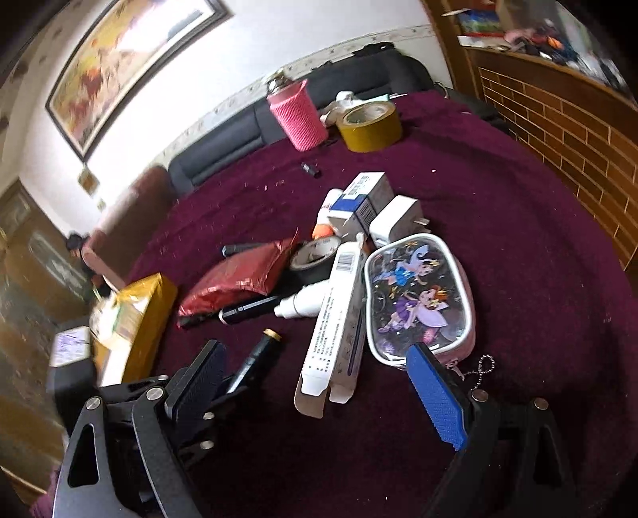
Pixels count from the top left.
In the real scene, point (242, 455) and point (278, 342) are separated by 11.3 cm, point to point.
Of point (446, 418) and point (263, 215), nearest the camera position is point (446, 418).
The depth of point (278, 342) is 21.6 cm.
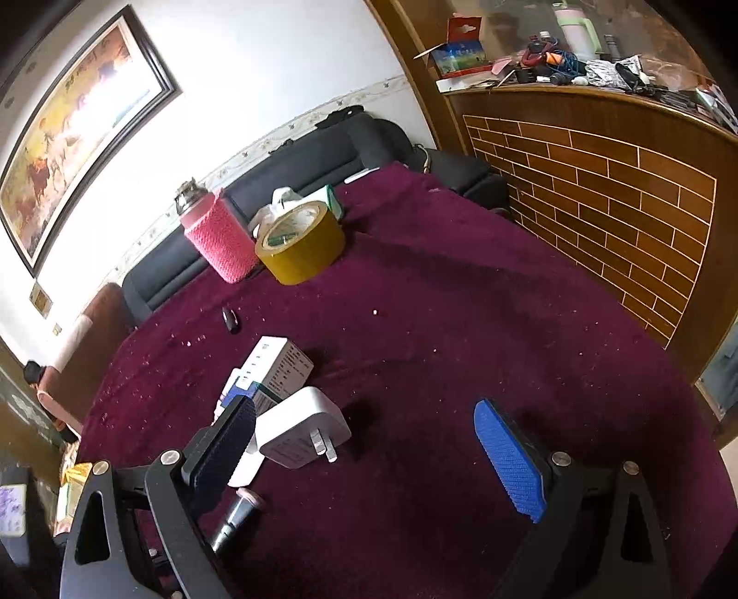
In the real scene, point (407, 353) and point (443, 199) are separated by 20.8 cm, point to point.
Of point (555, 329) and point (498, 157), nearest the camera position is point (555, 329).
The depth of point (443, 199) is 30.4 cm.
